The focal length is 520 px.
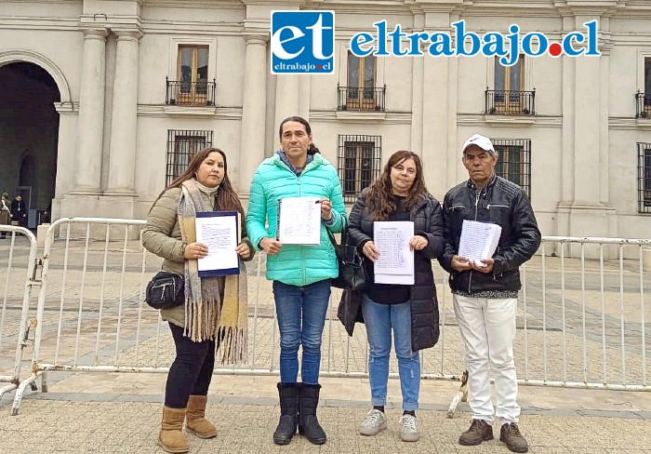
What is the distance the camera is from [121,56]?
810 inches

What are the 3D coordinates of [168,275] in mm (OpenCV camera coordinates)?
(-1055, 329, 3498)

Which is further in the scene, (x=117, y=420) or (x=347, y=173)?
(x=347, y=173)

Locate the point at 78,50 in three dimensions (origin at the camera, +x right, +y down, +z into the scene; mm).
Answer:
(-10039, -7166, 21125)

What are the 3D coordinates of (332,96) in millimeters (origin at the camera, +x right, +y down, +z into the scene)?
(286, -5360, 21312)

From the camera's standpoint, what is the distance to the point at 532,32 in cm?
2125

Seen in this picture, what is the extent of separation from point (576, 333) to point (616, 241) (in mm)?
3200

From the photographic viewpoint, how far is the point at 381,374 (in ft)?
12.5

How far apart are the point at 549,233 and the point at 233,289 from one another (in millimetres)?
19706

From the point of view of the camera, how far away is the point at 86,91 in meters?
20.6

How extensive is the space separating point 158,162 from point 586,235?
16977 millimetres

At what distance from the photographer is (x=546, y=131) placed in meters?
21.0

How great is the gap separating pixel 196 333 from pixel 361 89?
19075mm

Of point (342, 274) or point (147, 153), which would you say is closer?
point (342, 274)

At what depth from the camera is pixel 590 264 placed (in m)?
17.3

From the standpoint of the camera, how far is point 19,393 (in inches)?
161

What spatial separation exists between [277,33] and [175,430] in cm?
1949

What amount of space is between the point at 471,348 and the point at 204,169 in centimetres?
231

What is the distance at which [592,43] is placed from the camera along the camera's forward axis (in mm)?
20578

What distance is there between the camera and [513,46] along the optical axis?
2123 centimetres
